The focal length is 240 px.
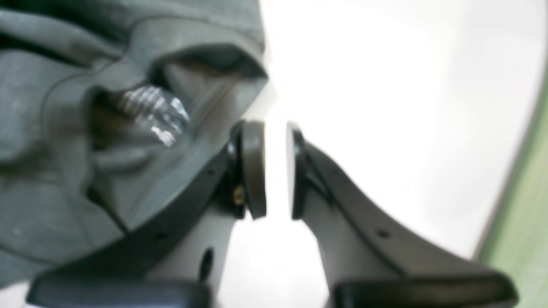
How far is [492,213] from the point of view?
209 mm

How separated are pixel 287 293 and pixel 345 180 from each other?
5.74 inches

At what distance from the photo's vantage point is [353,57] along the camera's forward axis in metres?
0.179

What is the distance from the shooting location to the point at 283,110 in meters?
0.174

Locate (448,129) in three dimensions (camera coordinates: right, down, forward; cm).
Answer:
(14.7, -2.1, 19.7)

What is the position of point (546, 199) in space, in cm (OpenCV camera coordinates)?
(24.9, 4.2, 21.0)

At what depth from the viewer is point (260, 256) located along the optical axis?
0.179 m

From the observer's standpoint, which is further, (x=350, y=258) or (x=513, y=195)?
(x=513, y=195)

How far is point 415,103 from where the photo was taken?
191mm

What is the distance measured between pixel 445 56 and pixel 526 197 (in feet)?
0.488

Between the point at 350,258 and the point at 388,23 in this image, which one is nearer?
the point at 350,258

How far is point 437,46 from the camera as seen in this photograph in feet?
0.622

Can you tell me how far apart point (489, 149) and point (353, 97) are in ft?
0.449

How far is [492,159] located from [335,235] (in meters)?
0.222

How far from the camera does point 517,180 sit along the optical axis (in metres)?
0.208

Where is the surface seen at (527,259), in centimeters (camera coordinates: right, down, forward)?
(23.3, 9.7, 21.1)

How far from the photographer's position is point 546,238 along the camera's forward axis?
0.697 feet

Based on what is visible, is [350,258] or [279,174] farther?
[279,174]

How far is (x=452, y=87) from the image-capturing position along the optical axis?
19.5 cm

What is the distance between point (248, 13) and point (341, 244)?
159 mm

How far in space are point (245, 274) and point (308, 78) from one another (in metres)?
0.156
